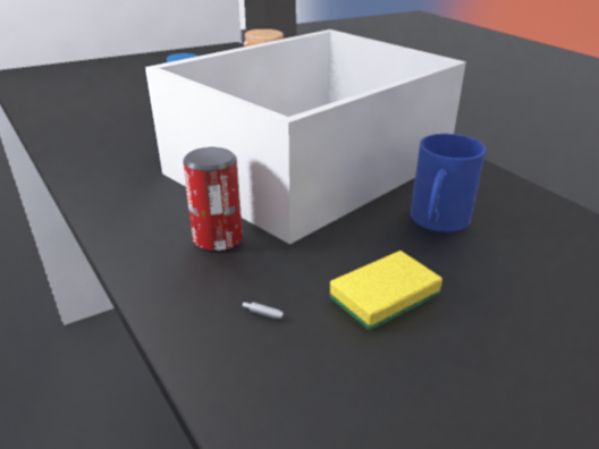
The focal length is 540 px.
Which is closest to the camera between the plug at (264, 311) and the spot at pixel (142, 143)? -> plug at (264, 311)
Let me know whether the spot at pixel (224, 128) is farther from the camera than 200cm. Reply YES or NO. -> NO
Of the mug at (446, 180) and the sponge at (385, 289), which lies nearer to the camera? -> sponge
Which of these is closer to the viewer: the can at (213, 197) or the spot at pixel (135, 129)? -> can at (213, 197)
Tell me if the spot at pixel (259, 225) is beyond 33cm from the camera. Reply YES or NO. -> YES
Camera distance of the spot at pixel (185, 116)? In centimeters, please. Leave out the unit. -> 80.2
